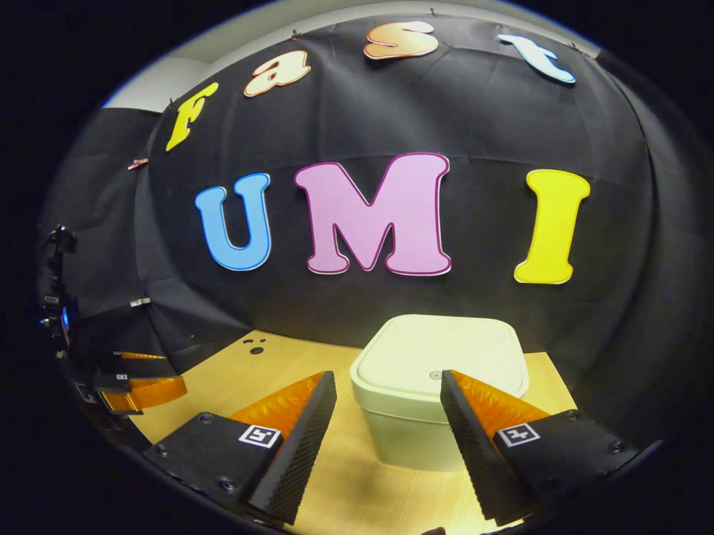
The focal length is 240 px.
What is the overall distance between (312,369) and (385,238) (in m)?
0.492

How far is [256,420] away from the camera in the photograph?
0.079m

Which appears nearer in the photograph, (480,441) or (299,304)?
(480,441)

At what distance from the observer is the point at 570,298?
40.9cm

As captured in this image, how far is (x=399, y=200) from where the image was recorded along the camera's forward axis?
472 millimetres

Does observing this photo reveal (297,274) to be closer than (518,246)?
No

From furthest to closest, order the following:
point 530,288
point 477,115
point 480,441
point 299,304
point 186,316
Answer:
point 186,316, point 299,304, point 530,288, point 477,115, point 480,441

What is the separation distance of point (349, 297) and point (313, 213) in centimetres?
26.2

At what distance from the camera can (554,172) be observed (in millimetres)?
318

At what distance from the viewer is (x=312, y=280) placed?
640 mm

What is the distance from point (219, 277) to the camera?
744 mm

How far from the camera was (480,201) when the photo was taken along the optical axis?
416 mm

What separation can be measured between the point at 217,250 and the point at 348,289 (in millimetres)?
449

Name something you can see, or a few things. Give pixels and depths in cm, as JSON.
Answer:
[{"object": "bin", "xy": [406, 438], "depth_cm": 21.8}, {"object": "lid", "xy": [442, 354], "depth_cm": 25.9}]

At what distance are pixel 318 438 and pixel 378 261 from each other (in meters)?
0.476

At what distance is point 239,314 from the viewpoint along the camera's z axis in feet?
2.817

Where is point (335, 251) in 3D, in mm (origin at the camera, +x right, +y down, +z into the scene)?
(-53, -43, 569)

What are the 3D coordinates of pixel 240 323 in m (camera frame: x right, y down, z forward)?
(-0.503, 0.262, 0.903)
